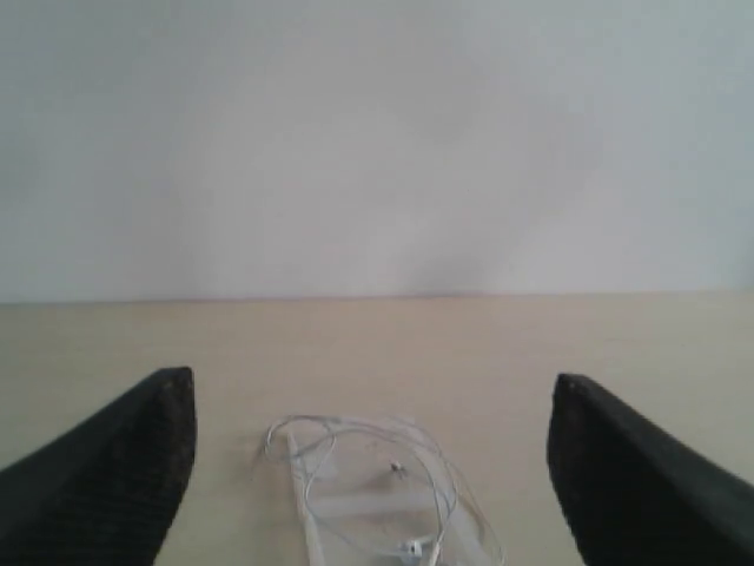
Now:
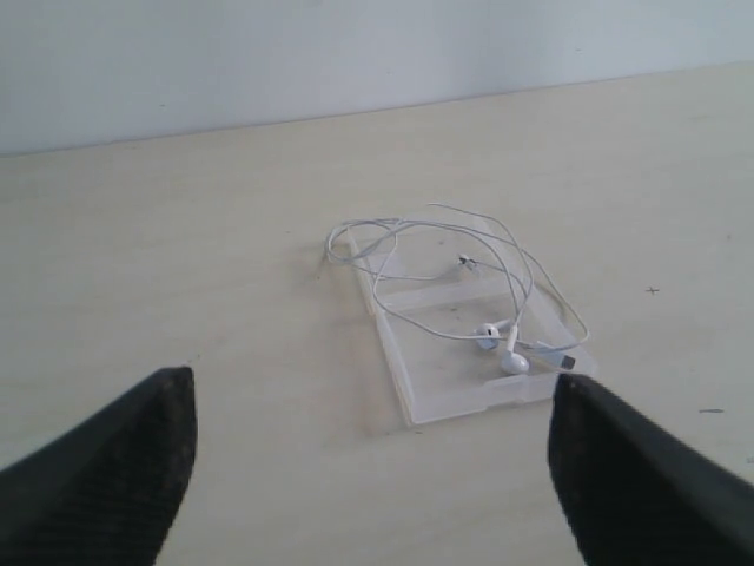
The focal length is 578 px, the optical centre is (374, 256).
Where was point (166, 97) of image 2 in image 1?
[136, 273]
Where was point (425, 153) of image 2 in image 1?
[369, 352]
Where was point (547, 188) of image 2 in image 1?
[476, 399]
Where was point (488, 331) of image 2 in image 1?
[411, 548]
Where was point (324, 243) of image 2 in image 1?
[263, 435]
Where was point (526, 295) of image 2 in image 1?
[449, 511]
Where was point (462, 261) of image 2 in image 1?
[393, 468]
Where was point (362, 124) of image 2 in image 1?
[314, 315]
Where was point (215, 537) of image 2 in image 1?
out of view
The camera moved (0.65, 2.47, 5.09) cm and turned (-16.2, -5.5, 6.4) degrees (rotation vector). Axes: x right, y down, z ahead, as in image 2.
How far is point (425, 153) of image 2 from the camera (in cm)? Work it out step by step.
In image 1: (369, 352)
Lens distortion: small
Without the rotation = (369, 352) rotated by (16.2, 5.5, -6.4) degrees = (426, 184)
Parallax in y = 184 − 153 = 31 px
Pixels from centre = 184 − 256 = -72 px
Depth = (focal length × move down − pixels from centre × move ahead) / parallax = (578 × 2.47 − (-72) × 5.09) / 31 = (1427.66 − (-366.48)) / 31 = 1794.14 / 31 = 57.9 cm
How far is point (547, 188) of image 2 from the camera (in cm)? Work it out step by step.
In image 1: (476, 399)
Lens distortion: small
Without the rotation = (476, 399) rotated by (16.2, 5.5, -6.4) degrees = (537, 219)
Parallax in y = 219 − 188 = 31 px
Pixels from centre = 219 − 256 = -37 px
Depth = (focal length × move down − pixels from centre × move ahead) / parallax = (578 × 2.47 − (-37) × 5.09) / 31 = (1427.66 − (-188.33)) / 31 = 1615.99 / 31 = 52.1 cm
